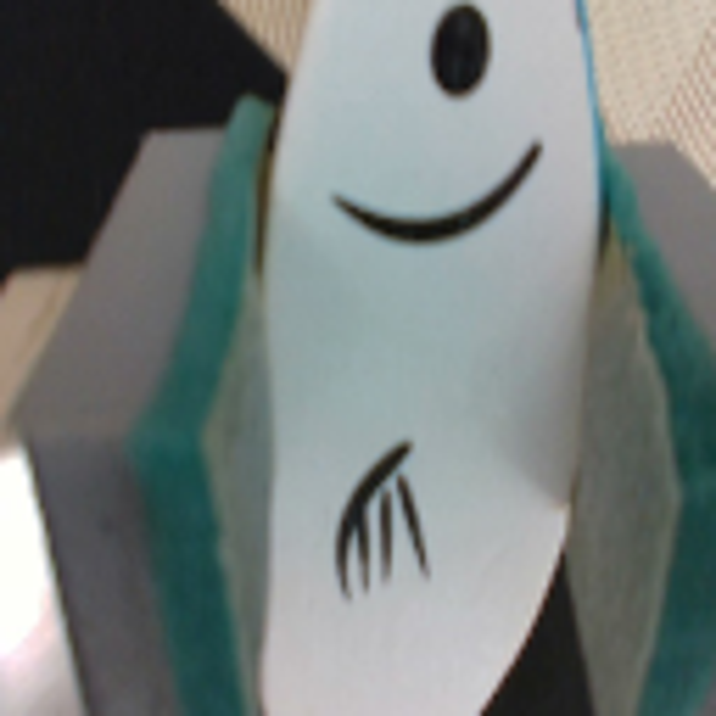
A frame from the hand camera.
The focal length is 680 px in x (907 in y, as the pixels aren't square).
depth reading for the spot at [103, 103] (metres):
0.161
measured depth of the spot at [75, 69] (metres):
0.159
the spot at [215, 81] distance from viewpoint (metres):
0.159
